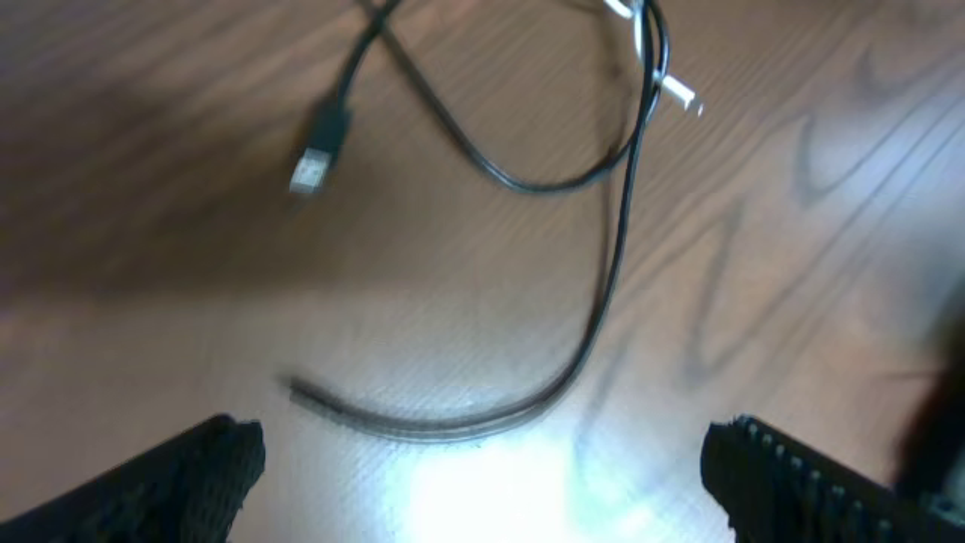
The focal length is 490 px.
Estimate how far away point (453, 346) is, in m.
0.234
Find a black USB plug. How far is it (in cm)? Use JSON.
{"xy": [329, 127], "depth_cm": 22.3}
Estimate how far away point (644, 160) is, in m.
0.273
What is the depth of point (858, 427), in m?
0.308
